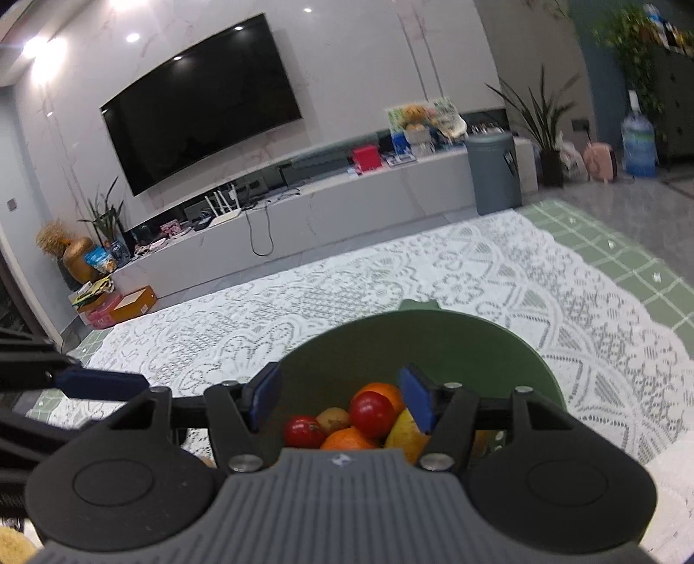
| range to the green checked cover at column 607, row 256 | 0.32 metres |
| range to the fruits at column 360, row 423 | 0.20 metres |
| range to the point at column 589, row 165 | 1.49 metres |
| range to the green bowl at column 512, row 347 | 0.18 metres |
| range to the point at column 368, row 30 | 1.37 metres |
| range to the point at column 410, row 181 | 1.59 metres |
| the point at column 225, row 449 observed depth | 0.06 metres |
